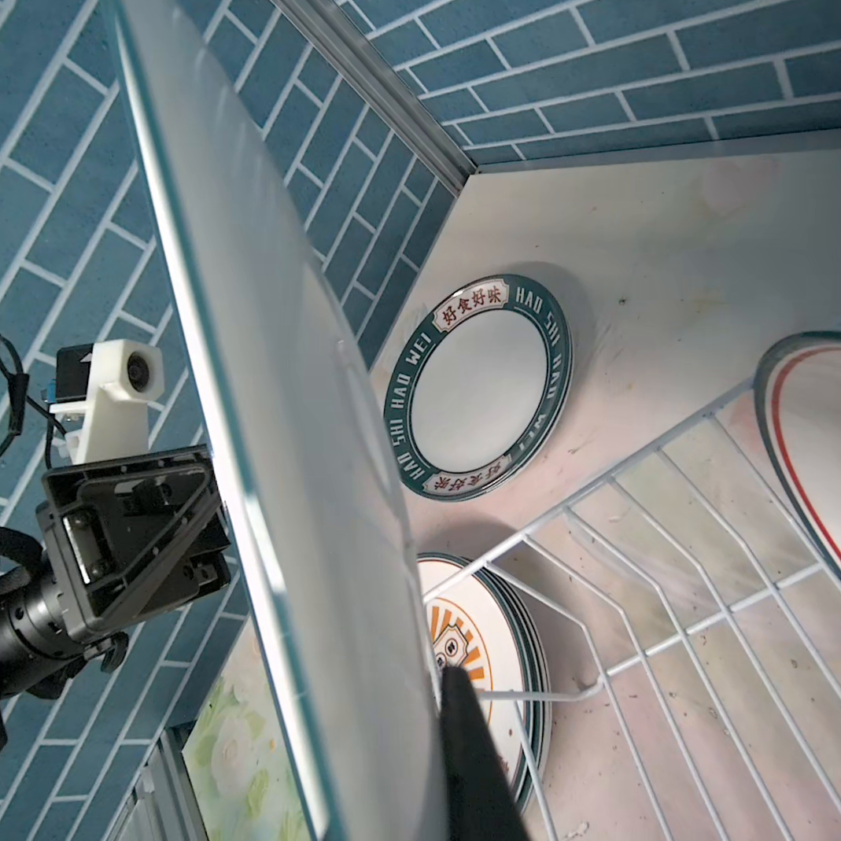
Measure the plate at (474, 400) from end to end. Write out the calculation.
Real size ~ 19.8 cm
Opposite edges: (423, 496), (532, 280)
Size in pixels = sqrt((532 - 423)**2 + (496 - 280)**2) = 242 px
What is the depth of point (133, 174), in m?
0.487
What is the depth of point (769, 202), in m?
0.377
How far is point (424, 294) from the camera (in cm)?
61.4
